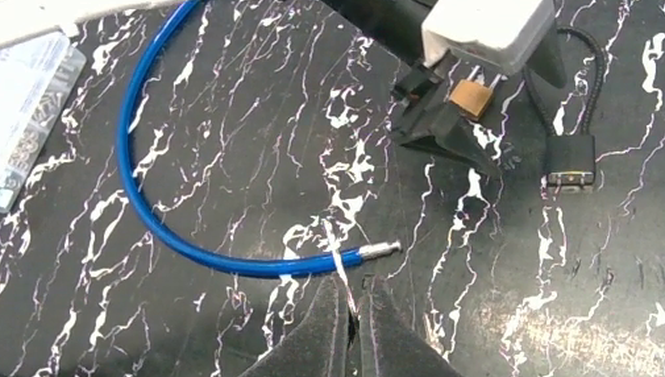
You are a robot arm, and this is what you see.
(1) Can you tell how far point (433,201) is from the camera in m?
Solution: 0.443
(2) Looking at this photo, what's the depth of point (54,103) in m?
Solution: 0.640
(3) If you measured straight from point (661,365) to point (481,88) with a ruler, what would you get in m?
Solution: 0.238
